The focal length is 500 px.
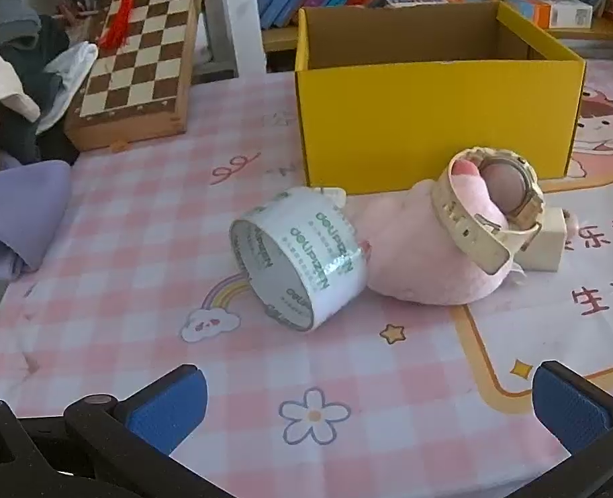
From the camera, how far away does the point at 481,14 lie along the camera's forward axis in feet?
1.69

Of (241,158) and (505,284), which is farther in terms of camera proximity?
(241,158)

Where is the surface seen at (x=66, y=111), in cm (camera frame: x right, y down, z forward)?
(-29.9, -16.5, 54.9)

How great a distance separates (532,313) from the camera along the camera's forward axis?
12.26 inches

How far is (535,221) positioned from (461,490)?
167 millimetres

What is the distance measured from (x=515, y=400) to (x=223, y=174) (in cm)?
34.4

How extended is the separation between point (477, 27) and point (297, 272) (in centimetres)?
42.4

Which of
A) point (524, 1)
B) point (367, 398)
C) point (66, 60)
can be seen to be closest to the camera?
point (367, 398)

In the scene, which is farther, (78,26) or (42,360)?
(78,26)

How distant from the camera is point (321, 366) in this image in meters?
0.30

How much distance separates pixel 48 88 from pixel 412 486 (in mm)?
578

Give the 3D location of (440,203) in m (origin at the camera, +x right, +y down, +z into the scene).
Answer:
(0.078, -0.027, 0.287)

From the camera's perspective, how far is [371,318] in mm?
329

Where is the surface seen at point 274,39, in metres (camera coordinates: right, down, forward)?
(-0.054, -0.307, 0.693)

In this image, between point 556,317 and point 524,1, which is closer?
point 556,317

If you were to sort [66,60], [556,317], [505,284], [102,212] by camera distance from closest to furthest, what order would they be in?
[556,317], [505,284], [102,212], [66,60]

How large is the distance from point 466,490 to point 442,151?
276 millimetres

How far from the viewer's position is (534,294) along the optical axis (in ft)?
1.06

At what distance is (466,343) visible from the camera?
0.990 feet

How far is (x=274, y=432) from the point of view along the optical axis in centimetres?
27.3

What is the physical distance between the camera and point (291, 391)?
293mm

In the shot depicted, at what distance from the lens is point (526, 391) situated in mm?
268

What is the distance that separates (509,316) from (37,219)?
1.315 feet
